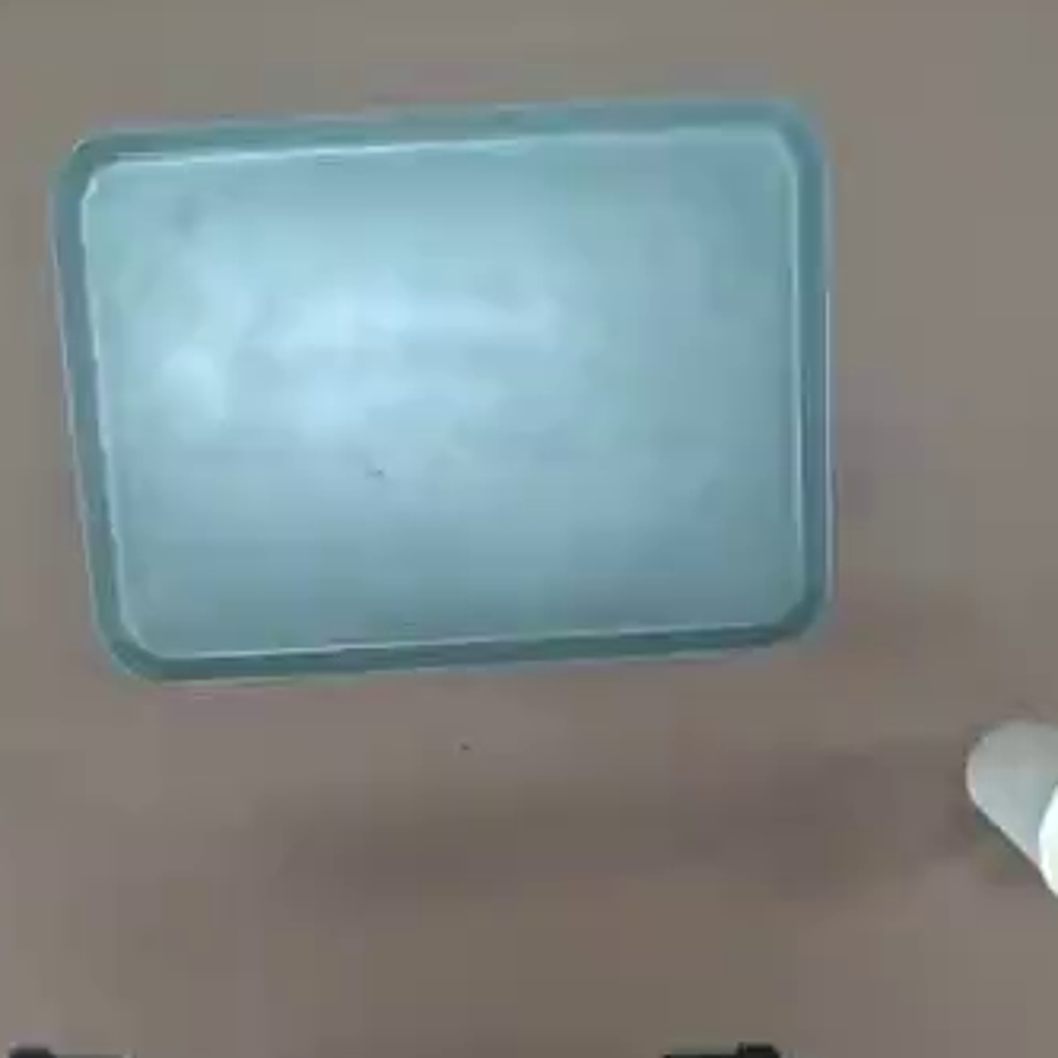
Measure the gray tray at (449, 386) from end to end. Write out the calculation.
True size ≈ 35.1 cm
Endpoints: (71, 409), (823, 369)
Size in pixels = √((823 − 71)² + (409 − 369)²) = 753 px
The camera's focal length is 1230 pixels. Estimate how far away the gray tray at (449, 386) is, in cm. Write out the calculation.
Distance from the camera = focal length × true size ÷ size in pixels = 1230 × 35.1 ÷ 753 = 57.3 cm
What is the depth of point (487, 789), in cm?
60.9
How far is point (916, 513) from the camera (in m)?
0.59
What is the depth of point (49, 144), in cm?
54.9
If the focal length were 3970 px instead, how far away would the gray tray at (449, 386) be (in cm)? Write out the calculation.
Distance from the camera = focal length × true size ÷ size in pixels = 3970 × 35.1 ÷ 753 = 185.1 cm
